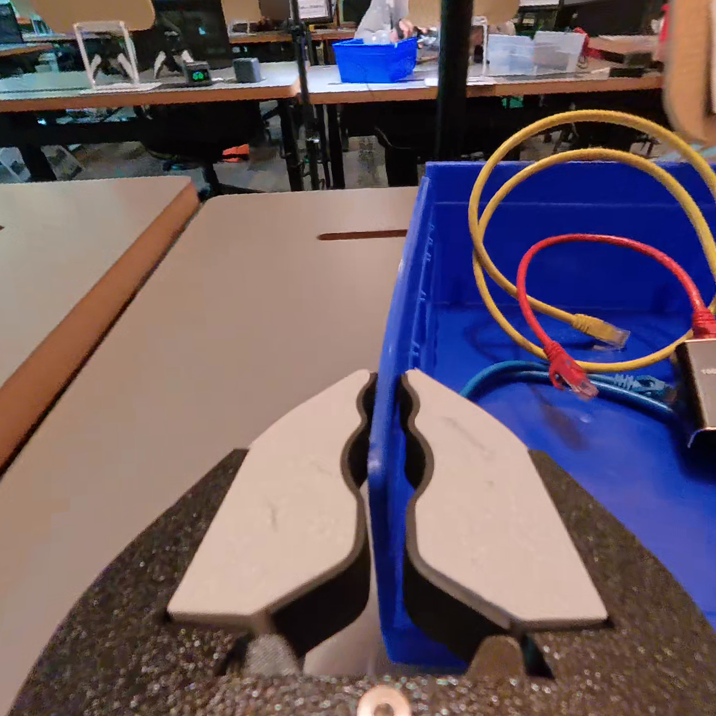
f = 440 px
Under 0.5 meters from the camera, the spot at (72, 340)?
Yes
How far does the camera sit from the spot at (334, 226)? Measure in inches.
Approx. 20.7 inches
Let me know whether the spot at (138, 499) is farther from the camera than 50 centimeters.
No
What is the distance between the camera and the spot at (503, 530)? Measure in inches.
Approx. 2.8 inches
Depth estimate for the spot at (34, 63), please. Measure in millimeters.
Approx. 4128 millimeters
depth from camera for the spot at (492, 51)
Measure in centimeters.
Approx. 174.8 centimeters
